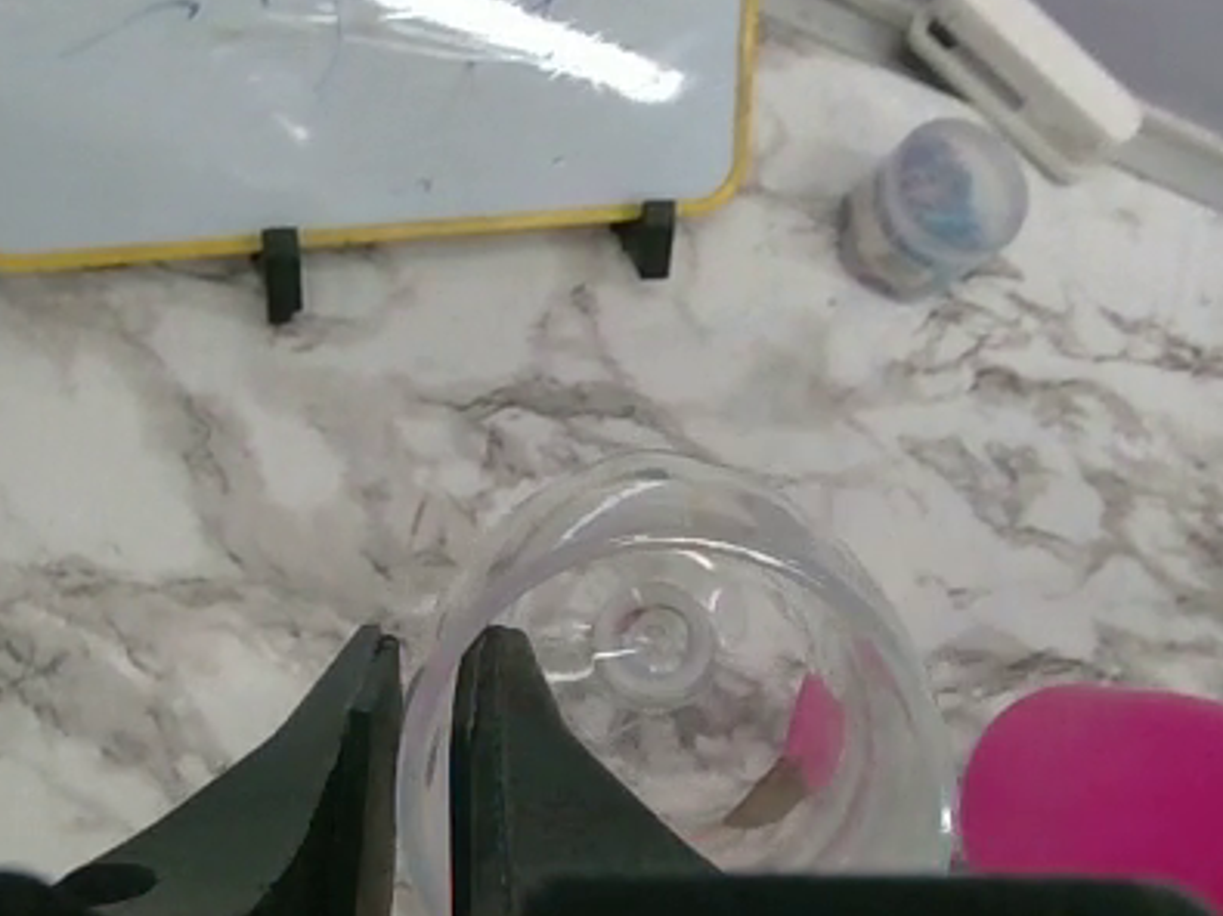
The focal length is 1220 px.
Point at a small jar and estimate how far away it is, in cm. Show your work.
Pixel: (942, 202)
Edge pixels: (883, 163), (981, 261)
Size in pixels = √((981 - 883)² + (261 - 163)²) = 139 px
True size ≈ 5.5 cm
Distance from the camera = focal length × true size / size in pixels = 1220 × 5.5 / 139 = 48.3 cm
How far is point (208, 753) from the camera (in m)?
0.440
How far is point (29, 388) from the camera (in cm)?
44.8
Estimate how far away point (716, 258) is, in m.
0.511
